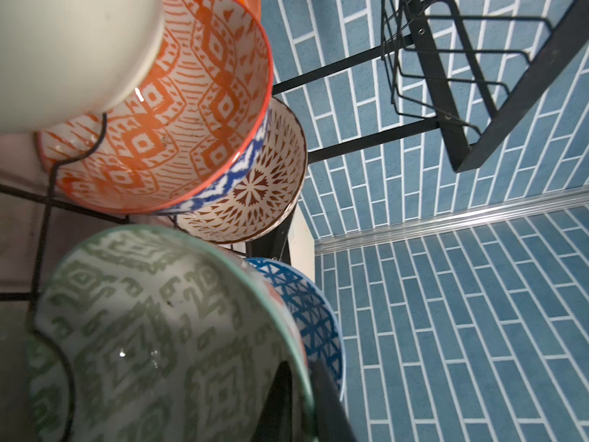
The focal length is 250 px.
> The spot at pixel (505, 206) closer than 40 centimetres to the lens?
nope
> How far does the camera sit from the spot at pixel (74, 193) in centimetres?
10.9 centimetres
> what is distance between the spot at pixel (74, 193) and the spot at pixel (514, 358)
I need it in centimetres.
66.1 centimetres
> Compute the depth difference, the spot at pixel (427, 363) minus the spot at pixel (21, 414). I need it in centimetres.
39.1 centimetres
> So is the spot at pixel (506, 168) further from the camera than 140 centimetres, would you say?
nope
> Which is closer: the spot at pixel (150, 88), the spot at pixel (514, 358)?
the spot at pixel (150, 88)
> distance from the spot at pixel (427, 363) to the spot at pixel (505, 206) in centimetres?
42.4 centimetres
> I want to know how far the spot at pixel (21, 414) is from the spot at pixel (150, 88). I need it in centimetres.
16.6 centimetres
